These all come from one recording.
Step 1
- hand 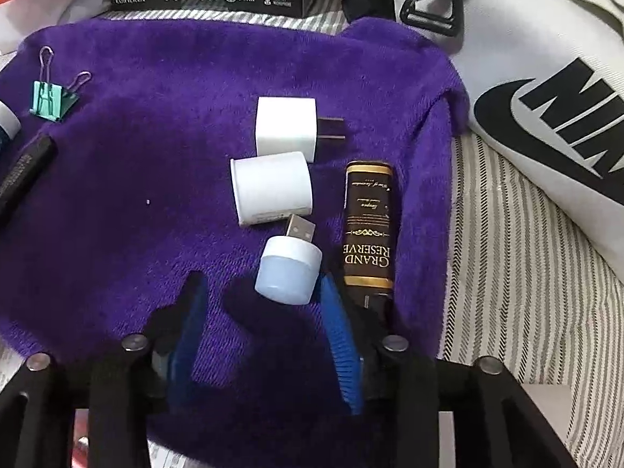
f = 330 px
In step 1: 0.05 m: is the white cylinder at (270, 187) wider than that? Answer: no
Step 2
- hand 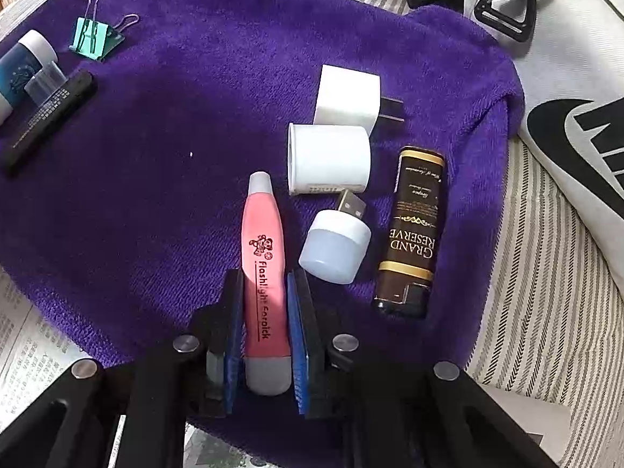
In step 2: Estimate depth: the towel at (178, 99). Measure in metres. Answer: 0.172 m
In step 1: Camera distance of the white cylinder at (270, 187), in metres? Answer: 0.132 m
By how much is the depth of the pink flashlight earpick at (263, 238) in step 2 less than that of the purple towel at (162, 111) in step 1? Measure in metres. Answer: 0.070 m
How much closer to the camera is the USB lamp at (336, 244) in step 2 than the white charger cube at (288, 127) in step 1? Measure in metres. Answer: 0.036 m
